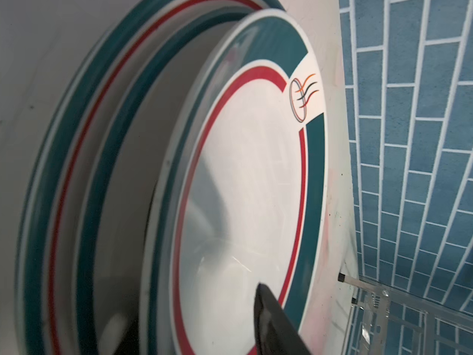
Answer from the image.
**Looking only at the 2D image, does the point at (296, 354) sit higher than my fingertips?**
No.

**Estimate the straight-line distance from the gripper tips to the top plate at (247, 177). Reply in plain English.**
The top plate at (247, 177) sits 0.063 meters from the gripper's fingertips.

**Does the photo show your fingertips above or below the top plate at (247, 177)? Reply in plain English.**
The fingertips appear below the top plate at (247, 177) in the photo.

